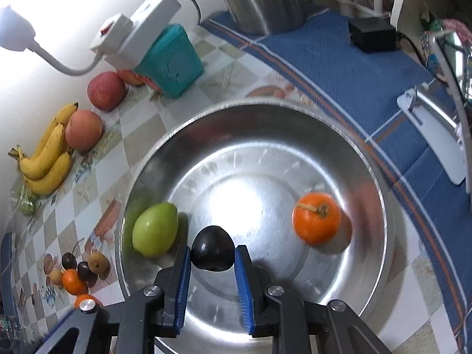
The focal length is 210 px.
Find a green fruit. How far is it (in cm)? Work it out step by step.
Pixel: (155, 233)
Endpoints: (150, 258), (160, 202)
Apparent size = √((160 − 150)² + (258 − 202)²) = 57 px
True size ≈ 5.2 cm
Depth = focal length × true size / apparent size = 210 × 5.2 / 57 = 19.2 cm
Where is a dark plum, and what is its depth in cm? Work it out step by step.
Pixel: (212, 248)
Endpoints: (211, 271), (214, 225)
Apparent size = √((214 − 211)² + (271 − 225)²) = 46 px
True size ≈ 2.9 cm
Depth = focal length × true size / apparent size = 210 × 2.9 / 46 = 13.2 cm
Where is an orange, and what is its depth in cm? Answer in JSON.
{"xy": [316, 218], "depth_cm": 12.7}
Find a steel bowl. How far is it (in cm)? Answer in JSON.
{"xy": [379, 181], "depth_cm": 11.1}
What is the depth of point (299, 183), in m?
0.169
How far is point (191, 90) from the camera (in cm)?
26.3
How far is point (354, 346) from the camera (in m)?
0.044
